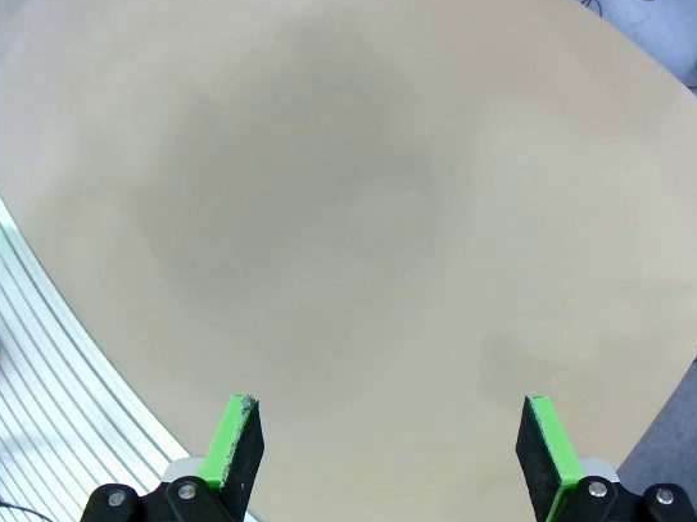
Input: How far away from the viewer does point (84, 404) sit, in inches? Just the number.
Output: 21.2
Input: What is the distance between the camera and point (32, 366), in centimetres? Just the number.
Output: 56.0
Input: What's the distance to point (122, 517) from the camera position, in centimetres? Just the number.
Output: 7.6
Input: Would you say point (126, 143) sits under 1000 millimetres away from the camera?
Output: yes
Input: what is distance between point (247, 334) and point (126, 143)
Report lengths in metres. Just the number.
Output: 0.242
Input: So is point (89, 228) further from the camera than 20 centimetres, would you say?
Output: yes
